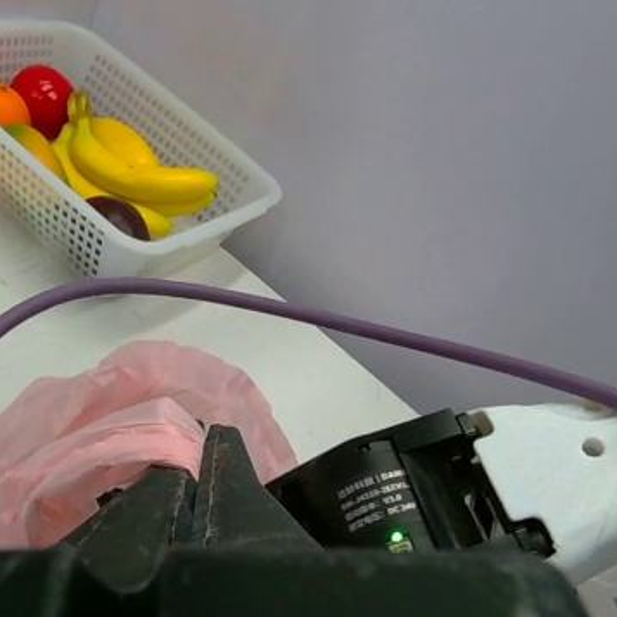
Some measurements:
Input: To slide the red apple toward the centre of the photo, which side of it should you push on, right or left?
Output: left
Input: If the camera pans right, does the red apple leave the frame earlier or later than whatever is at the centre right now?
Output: earlier
